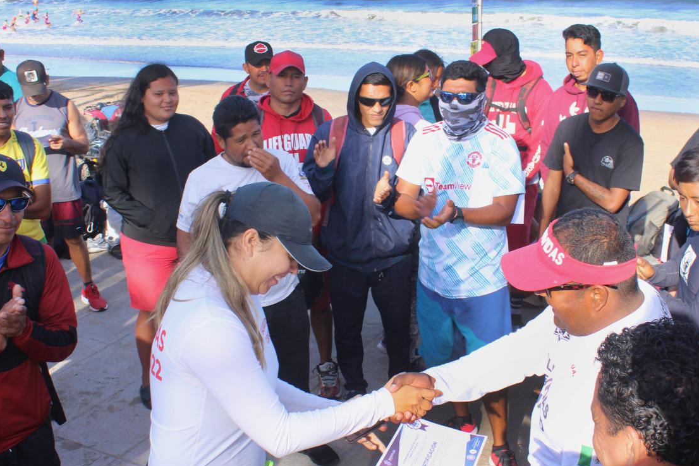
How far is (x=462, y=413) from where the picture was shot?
4.36m

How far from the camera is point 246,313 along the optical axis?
7.57ft

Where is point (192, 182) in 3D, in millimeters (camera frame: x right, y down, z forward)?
(-958, -308, 4181)

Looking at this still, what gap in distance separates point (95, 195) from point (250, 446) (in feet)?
17.4

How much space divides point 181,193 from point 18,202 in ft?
6.03

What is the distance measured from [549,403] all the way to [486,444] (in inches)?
80.0

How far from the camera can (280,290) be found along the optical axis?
405cm

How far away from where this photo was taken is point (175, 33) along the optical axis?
29.8 metres

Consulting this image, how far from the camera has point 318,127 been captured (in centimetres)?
489

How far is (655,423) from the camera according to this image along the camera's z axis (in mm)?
1458

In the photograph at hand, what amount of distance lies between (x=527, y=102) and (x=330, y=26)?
25.0 meters

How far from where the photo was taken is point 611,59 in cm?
1923

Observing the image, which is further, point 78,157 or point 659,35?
point 659,35

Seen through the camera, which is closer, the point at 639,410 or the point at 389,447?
the point at 639,410

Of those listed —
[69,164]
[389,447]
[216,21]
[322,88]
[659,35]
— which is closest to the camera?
[389,447]

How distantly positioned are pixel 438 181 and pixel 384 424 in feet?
5.52

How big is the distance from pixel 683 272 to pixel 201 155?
3303mm

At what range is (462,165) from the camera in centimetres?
406

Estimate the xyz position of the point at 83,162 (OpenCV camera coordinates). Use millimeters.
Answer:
(-3479, -922, 9001)

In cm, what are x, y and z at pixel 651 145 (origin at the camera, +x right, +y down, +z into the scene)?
(475, -138, 1052)

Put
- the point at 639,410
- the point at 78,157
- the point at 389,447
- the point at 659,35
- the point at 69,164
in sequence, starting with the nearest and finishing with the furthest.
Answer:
the point at 639,410 → the point at 389,447 → the point at 69,164 → the point at 78,157 → the point at 659,35

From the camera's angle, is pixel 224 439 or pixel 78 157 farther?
pixel 78 157

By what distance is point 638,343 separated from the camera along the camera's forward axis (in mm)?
1573
